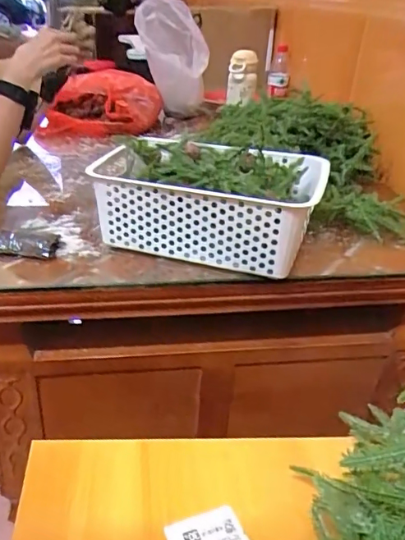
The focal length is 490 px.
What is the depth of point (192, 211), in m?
0.656
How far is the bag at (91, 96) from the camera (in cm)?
134.2
